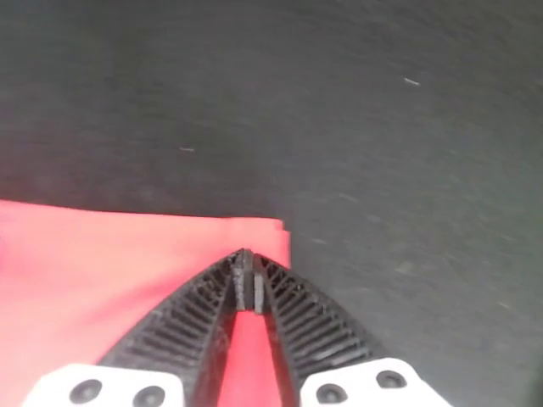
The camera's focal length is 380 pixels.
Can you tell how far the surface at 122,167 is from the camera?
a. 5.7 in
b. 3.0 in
a
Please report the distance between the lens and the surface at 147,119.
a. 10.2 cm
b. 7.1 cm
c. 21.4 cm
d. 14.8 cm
d
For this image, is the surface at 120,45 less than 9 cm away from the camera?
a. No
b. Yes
a
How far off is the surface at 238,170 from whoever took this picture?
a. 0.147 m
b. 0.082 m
a
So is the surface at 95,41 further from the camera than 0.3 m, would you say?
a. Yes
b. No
b
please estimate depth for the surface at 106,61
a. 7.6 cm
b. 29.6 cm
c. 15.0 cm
c
